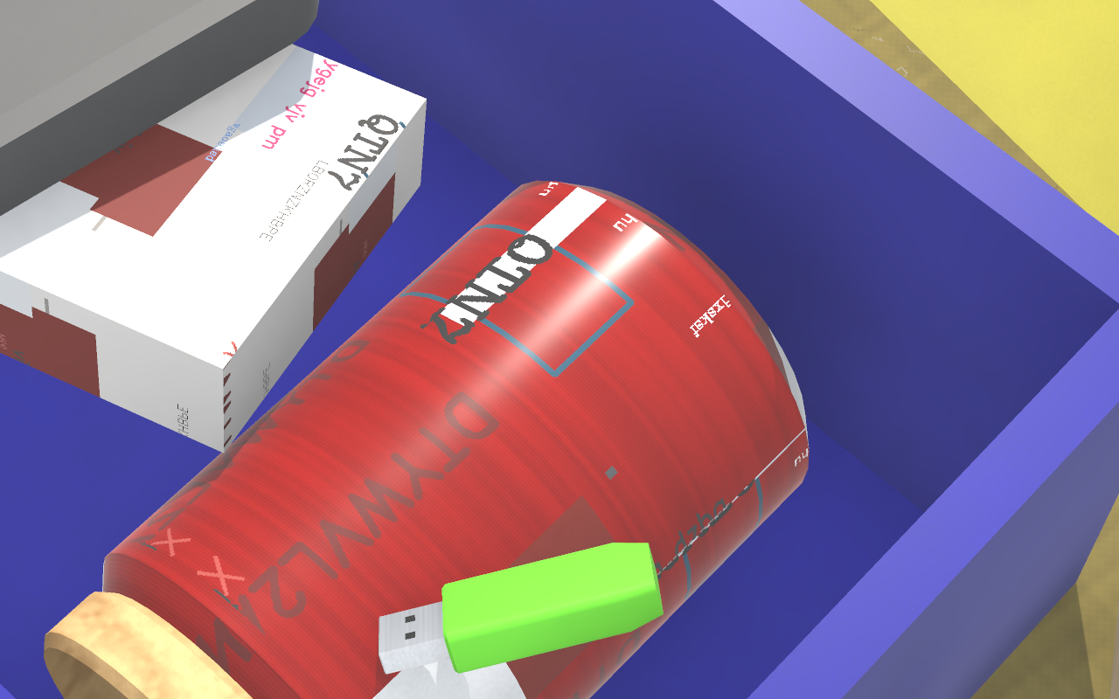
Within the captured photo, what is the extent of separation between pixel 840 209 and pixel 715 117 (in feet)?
0.104

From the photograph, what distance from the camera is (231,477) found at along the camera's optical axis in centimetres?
48.0

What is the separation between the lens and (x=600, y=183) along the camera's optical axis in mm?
566

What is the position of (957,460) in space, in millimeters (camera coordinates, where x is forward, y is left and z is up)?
(534, -81, -23)

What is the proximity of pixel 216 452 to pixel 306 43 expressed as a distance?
0.356ft

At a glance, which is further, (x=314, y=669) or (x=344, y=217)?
(x=344, y=217)

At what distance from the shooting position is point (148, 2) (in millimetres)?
521

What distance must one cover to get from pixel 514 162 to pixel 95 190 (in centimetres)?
12.1

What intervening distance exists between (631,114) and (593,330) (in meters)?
0.066

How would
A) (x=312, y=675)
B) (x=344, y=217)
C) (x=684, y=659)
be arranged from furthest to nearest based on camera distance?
(x=684, y=659)
(x=344, y=217)
(x=312, y=675)

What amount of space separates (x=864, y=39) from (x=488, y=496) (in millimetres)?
202

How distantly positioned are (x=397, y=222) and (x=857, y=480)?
120 millimetres

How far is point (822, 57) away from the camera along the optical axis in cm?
47.5

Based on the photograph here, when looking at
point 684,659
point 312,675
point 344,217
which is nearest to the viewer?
point 312,675

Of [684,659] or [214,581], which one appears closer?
[214,581]

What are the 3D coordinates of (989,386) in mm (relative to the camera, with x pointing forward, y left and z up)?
(504, -83, -7)

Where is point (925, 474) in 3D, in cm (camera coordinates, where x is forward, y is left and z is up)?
(54.8, -7.7, -2.6)

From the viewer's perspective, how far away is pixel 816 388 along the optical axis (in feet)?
1.830

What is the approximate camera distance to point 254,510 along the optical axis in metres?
0.470

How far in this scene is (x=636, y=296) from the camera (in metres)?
0.490

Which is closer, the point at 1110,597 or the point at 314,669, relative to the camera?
the point at 314,669

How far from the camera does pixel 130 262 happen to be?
19.22 inches

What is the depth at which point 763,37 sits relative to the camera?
47.7cm
